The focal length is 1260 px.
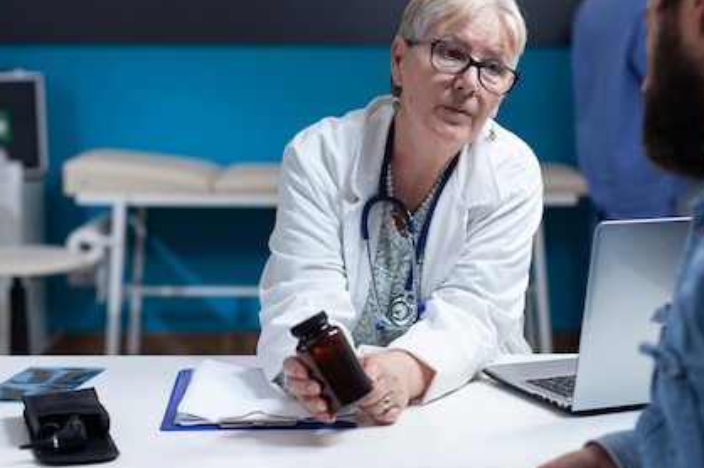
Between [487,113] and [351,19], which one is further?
[351,19]

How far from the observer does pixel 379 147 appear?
2.03 meters

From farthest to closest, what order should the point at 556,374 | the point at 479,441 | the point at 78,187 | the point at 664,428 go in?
the point at 78,187, the point at 556,374, the point at 479,441, the point at 664,428

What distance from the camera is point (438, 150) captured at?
203 cm

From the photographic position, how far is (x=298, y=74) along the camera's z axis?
4.82 meters

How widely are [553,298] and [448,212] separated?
3051 mm

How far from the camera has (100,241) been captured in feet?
14.4

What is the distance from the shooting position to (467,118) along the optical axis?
2.00m

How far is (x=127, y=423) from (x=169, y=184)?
262 centimetres

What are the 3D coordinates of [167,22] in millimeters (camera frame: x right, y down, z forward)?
(-695, -798, 4783)

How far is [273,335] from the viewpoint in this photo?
1789mm

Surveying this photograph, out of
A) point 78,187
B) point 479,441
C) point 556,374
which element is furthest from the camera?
point 78,187

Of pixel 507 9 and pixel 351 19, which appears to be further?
pixel 351 19

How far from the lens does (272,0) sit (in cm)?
476

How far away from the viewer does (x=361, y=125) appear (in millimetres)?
2076

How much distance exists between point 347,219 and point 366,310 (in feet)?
0.48

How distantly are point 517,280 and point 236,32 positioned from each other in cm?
300

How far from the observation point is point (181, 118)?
15.8 feet

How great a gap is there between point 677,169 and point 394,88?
101 centimetres

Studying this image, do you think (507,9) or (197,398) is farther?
(507,9)

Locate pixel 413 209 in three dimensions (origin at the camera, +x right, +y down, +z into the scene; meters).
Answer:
(0.10, -0.04, 2.06)

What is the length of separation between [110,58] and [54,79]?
224 mm

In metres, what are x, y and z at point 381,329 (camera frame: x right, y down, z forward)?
(0.05, 0.15, 1.98)
